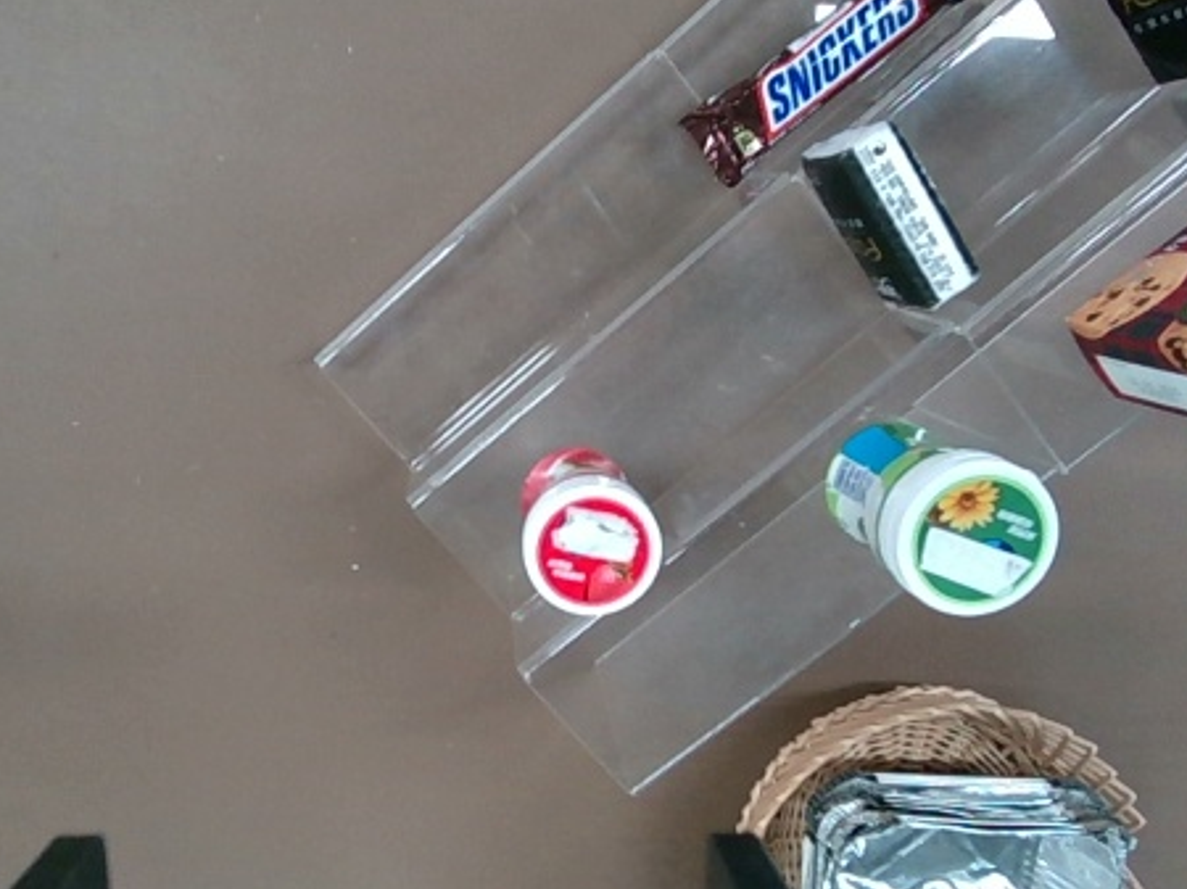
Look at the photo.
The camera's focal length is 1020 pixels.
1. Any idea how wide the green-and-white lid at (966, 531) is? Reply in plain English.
It measures about 5.4 cm.
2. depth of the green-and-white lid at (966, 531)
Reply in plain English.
The camera is 33.6 cm from the green-and-white lid at (966, 531).
